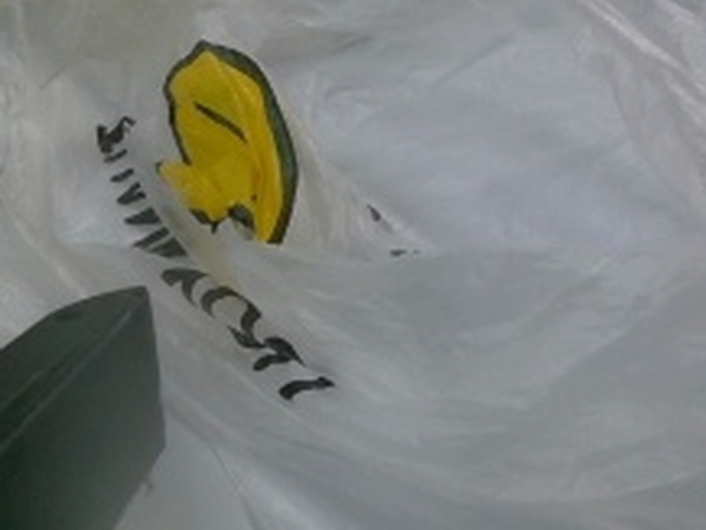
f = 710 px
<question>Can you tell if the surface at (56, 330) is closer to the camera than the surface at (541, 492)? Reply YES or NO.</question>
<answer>YES.</answer>
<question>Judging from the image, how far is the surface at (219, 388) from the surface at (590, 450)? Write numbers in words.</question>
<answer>Ten centimetres.</answer>
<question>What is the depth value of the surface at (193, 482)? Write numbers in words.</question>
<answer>Eighteen centimetres.</answer>
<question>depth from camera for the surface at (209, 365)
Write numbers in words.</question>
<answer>Twenty-one centimetres.</answer>
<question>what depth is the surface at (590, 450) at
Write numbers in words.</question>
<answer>Eighteen centimetres.</answer>
